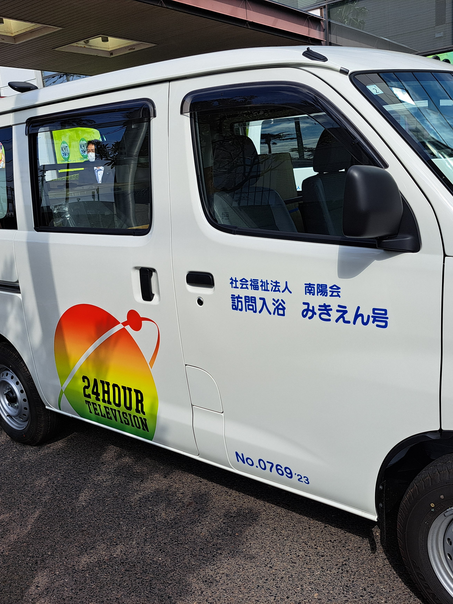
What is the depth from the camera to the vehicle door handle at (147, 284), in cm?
220.7
